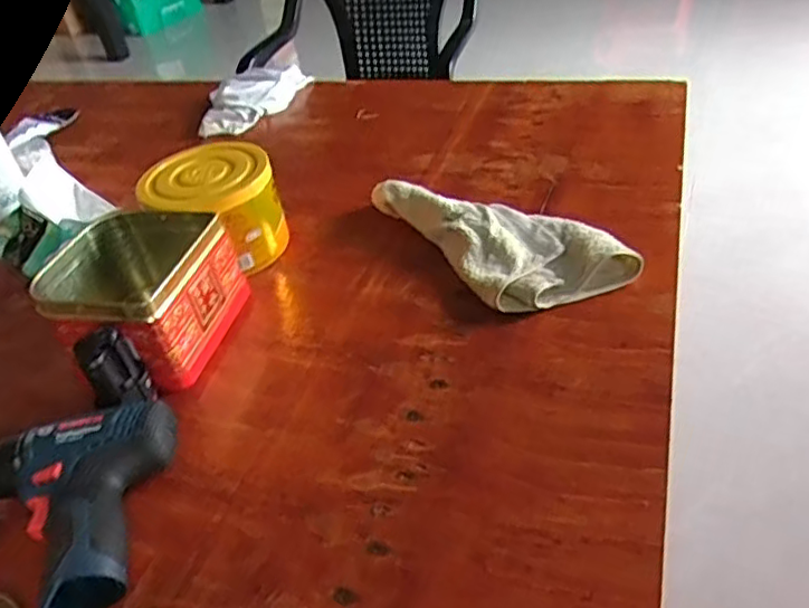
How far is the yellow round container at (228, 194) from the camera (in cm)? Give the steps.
Opposite edges: (149, 167), (283, 253)
Physical span: about 17.0 cm
Span in pixels = sqrt((283 - 149)^2 + (253 - 167)^2) = 159 px
Focal length: about 670 px
Distance from the camera = focal length * physical span / span in pixels = 670 * 17.0 / 159 = 71.6 cm
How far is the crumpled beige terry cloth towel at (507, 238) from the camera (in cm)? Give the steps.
Opposite edges: (370, 199), (644, 263)
Physical span: about 28.7 cm
Span in pixels = sqrt((644 - 370)^2 + (263 - 199)^2) = 281 px
Distance from the camera = focal length * physical span / span in pixels = 670 * 28.7 / 281 = 68.4 cm
